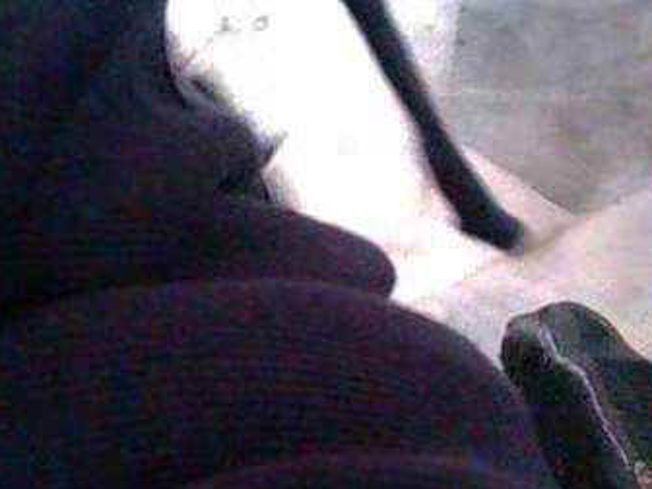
> Please tell me the depth of pixel (319, 142) as seen from the camera. (in cm) Round it.
86 cm
> Is the point at pixel (107, 429) less than 8 cm out from the lens? Yes or no?
Yes
> Tell me how far it is between pixel (319, 142) and the point at pixel (107, 429). (in cm) Round it.
82 cm
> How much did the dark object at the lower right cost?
The photo can't tell that.
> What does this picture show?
A blurry close-up of a large, dark, rounded shape with fine ridges on the left, beside a bright white area, a thin dark strip and another dark object at the lower right.
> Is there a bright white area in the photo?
Yes, near the top.
